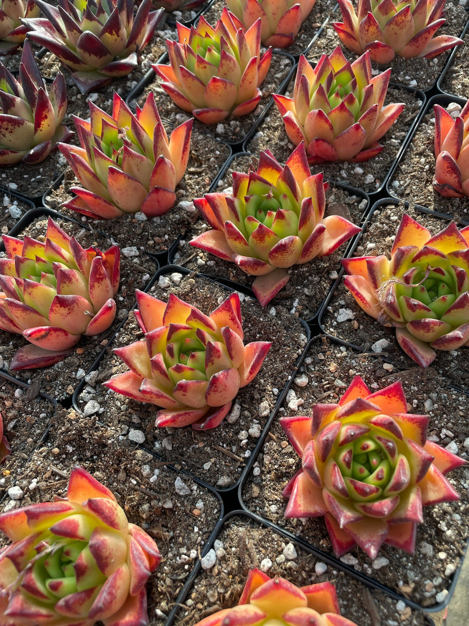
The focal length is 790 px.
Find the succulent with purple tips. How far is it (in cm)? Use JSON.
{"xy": [271, 221], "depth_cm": 37.4}
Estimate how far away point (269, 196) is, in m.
0.376
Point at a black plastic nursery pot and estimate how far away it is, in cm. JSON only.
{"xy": [246, 409], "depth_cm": 36.6}
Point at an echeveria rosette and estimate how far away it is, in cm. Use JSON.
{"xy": [366, 468], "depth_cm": 31.8}
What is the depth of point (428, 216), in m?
0.410
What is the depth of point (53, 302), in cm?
36.3
